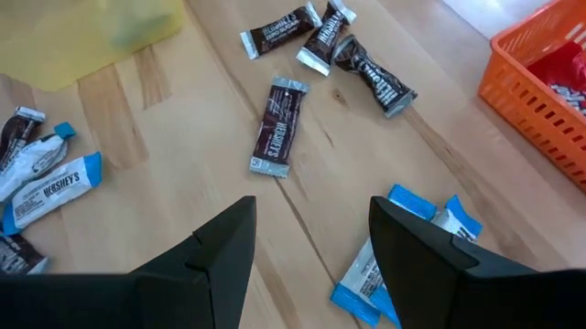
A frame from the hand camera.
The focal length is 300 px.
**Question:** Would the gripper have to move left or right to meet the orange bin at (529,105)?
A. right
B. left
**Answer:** A.

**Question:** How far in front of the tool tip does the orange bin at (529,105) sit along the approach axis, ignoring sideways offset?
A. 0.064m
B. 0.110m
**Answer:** B.

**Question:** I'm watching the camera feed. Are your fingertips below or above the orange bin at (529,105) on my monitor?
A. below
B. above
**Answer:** A.

